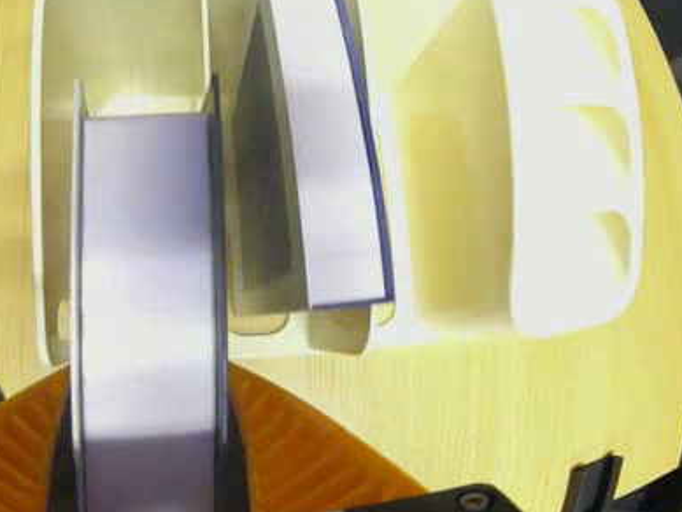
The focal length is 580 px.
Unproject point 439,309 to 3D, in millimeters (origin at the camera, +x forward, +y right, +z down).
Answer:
(404, 72, 44)

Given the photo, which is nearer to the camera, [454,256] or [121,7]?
[121,7]

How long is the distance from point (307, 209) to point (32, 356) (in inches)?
11.89

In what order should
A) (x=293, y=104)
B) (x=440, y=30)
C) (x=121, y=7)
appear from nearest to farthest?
1. (x=293, y=104)
2. (x=121, y=7)
3. (x=440, y=30)

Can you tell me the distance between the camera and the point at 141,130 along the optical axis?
0.128 m

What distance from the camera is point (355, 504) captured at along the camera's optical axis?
94 millimetres

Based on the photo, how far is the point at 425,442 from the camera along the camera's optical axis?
43.7 centimetres

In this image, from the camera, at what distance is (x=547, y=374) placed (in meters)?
0.475

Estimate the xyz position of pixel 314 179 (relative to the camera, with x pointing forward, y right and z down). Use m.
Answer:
(0.187, -0.009, -0.028)

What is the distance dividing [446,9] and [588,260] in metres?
0.189

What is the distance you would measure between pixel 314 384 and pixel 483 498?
1.115 ft

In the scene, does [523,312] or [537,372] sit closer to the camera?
[523,312]

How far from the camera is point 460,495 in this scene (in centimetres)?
8.8

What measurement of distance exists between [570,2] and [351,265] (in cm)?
25.2

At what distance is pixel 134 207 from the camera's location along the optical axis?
0.408ft

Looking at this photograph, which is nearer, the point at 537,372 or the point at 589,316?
the point at 589,316

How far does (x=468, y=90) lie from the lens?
333mm

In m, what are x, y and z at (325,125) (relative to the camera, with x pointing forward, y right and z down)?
(0.190, -0.004, -0.050)

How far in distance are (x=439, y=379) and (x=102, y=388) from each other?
0.366m

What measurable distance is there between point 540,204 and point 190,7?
0.236m

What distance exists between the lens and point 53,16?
0.234m

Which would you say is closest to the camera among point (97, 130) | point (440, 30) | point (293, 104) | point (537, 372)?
point (97, 130)

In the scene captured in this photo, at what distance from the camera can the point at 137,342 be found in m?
0.119
